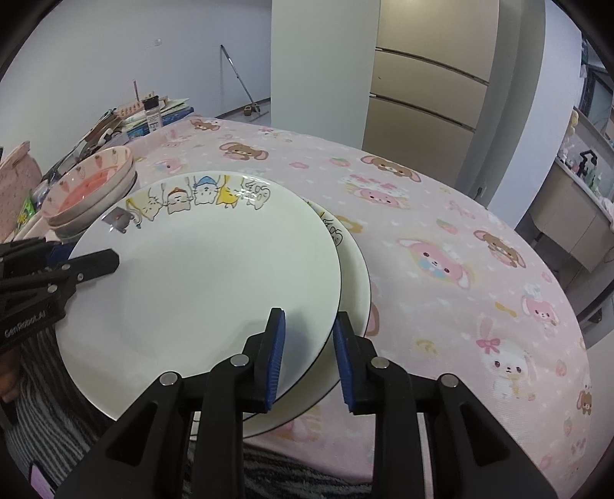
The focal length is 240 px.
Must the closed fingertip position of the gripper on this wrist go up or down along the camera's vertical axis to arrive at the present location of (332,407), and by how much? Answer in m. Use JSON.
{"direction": "down", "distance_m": 0.060}

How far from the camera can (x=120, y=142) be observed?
357 millimetres

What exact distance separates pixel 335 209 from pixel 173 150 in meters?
0.339

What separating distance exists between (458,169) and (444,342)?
3.582 feet

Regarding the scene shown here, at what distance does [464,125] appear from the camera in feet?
2.469

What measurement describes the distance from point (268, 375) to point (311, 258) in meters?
0.090

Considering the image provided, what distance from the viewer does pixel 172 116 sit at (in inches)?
17.72

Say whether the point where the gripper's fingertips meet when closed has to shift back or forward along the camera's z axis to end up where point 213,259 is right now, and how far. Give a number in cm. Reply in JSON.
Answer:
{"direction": "forward", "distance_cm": 4.1}

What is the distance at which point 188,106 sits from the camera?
47.1 cm

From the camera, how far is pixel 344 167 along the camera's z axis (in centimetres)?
32.5

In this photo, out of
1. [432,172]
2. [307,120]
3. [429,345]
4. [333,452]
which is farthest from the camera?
[307,120]

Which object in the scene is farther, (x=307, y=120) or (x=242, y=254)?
(x=307, y=120)

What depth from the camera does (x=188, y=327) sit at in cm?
13.5

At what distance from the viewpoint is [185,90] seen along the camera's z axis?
6.335ft

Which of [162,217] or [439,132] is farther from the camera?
[439,132]

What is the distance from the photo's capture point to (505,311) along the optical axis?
0.176 metres

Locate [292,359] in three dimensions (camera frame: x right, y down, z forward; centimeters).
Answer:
(-0.7, 5.1, 10.9)

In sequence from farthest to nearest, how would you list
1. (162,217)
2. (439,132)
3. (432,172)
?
(432,172) > (439,132) > (162,217)

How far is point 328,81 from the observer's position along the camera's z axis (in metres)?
1.344

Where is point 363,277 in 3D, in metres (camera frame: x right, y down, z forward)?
(0.035, 0.013, 0.142)

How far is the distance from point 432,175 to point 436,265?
102.6 cm

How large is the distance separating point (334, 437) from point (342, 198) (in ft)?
0.797

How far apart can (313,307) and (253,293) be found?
0.047 m

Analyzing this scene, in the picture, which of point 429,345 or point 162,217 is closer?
point 429,345

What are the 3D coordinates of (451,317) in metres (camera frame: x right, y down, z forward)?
(0.127, 0.054, 0.173)

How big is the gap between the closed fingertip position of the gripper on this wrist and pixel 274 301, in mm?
29

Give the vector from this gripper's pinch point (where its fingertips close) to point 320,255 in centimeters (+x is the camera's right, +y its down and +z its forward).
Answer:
(0.8, -3.7, 1.9)
